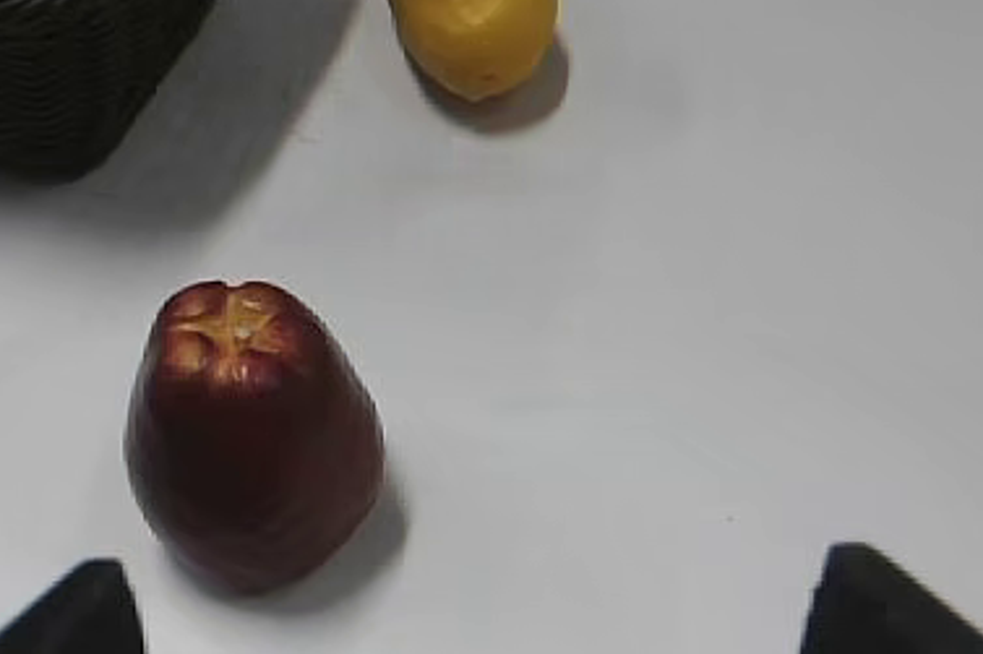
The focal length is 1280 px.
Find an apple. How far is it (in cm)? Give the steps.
Position in the image: (251, 439)
Opposite edges: (161, 310), (327, 559)
Apparent size = √((327 - 161)² + (559 - 310)²) = 299 px
True size ≈ 8.3 cm
Depth = focal length · true size / apparent size = 1280 · 8.3 / 299 = 35.5 cm
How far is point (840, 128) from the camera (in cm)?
50.4
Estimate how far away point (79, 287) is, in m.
0.443
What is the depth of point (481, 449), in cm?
40.5
